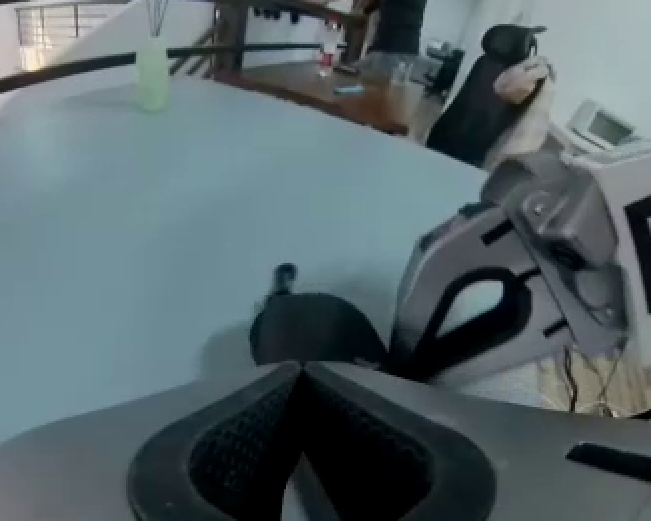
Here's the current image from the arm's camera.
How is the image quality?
The picture is somewhat soft and grainy, with a bluish tint on the table and background details that are hard to make out.
Checking: how far is the point seen at (318,330) from my camera right now?
15.6 centimetres
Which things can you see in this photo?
Gripper jaws, a dark rounded object, a grey mechanical device, a pale table, a light green container with thin sticks, a wooden table with a bottle on it, a black chair and railings.
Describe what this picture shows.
A camera mounted on a gripper looks over a pale tabletop with a dark rounded object just past the jaws, a grey mechanical device to the right, and a room with a wooden table and a black chair behind.
